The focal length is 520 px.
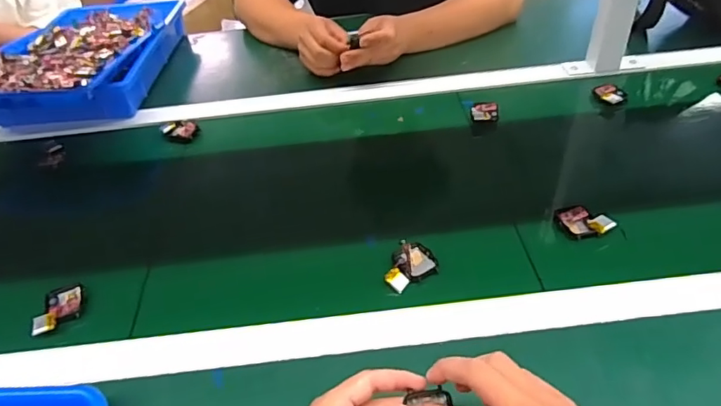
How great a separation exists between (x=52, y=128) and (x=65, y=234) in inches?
7.98

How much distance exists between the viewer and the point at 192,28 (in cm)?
230.0

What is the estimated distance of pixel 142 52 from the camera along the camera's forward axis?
0.823m

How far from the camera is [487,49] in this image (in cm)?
88.2

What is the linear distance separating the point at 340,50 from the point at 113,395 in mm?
553

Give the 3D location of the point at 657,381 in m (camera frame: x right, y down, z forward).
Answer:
(0.247, 0.149, 0.437)

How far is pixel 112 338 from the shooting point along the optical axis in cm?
51.6

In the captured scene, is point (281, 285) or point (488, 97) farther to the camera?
point (488, 97)

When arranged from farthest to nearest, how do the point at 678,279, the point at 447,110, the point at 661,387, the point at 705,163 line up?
the point at 705,163 > the point at 447,110 > the point at 678,279 > the point at 661,387

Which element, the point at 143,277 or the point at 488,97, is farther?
the point at 488,97

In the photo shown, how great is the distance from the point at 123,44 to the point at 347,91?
34.8 centimetres

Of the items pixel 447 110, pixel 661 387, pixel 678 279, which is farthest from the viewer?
pixel 447 110

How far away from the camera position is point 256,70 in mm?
932

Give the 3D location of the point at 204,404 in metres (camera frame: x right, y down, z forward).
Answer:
(-0.131, 0.170, 0.442)

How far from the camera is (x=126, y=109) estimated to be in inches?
30.54

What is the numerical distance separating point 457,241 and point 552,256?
10.0 cm

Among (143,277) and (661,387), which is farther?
(143,277)

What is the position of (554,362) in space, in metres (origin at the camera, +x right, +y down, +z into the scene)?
(0.172, 0.142, 0.465)

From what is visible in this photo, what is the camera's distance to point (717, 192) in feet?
3.046

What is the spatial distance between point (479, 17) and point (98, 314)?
70.6cm

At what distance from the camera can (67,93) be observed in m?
0.688

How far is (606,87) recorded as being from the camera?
755 millimetres

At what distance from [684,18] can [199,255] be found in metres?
0.919
